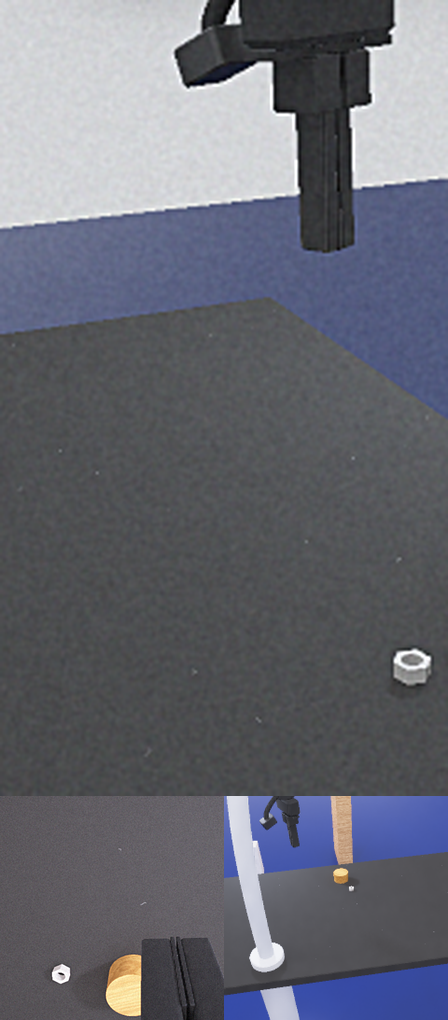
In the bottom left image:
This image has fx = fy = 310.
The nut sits 24cm from the gripper's fingertips.
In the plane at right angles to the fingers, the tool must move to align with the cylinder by 3cm to the left and 13cm down.
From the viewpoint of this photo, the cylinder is 29cm away.
